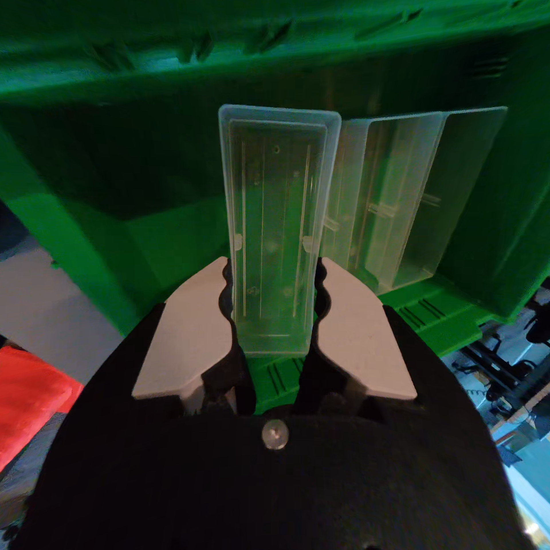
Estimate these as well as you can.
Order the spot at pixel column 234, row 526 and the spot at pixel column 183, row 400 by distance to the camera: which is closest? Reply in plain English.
Comparing the spot at pixel column 234, row 526 with the spot at pixel column 183, row 400, the nearer to the camera is the spot at pixel column 234, row 526.
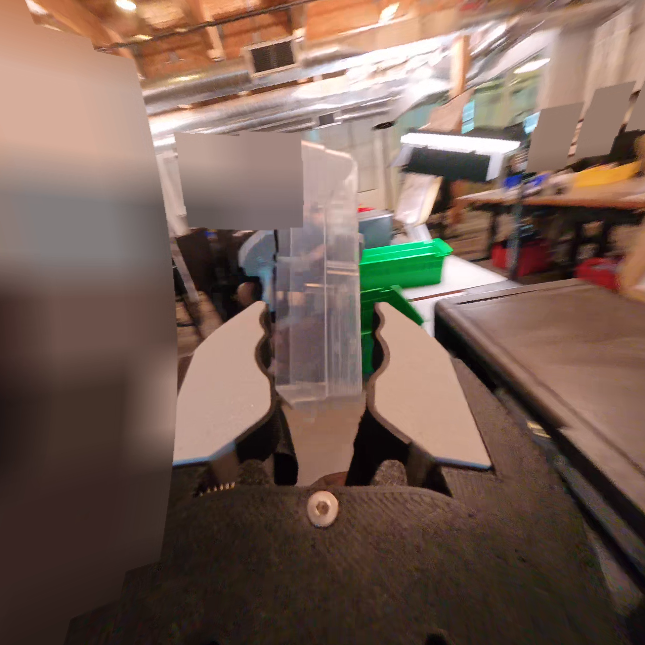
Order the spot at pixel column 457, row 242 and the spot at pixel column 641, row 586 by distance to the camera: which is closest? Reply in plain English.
Comparing the spot at pixel column 457, row 242 with the spot at pixel column 641, row 586, the nearer to the camera is the spot at pixel column 641, row 586.
